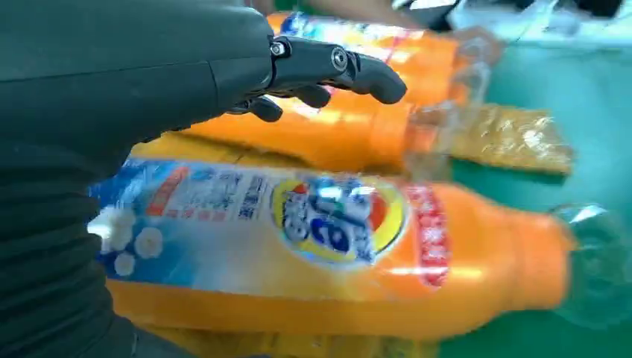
The camera is separated from the point at x=569, y=138 by thirty-one centimetres.
Seen from the camera, the point at x=611, y=289 lies at a depth of eighteen centimetres.
The real-world distance between the point at x=482, y=16 and the point at x=597, y=182 is approximately sixty-one centimetres.
